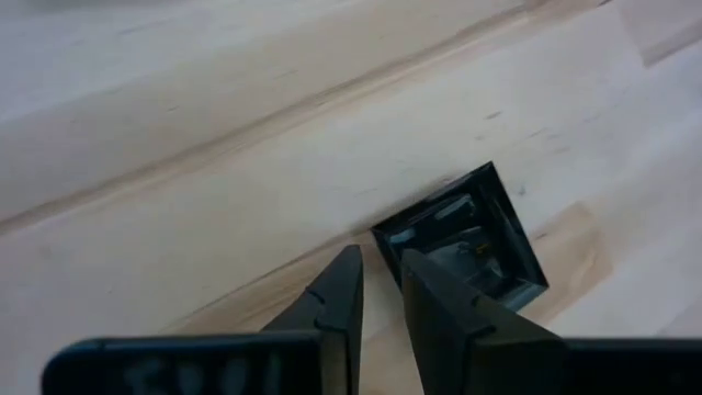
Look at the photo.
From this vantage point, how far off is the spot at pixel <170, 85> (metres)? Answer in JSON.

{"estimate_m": 0.131}

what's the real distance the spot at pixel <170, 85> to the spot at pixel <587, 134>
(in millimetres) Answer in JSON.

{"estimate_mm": 198}

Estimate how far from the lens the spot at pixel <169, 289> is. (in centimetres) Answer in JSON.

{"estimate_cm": 12.7}

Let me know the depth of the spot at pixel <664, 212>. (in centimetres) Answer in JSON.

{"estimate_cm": 19.7}

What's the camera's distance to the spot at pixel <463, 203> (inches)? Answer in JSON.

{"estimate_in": 6.0}

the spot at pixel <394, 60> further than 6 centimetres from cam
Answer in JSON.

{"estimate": true}

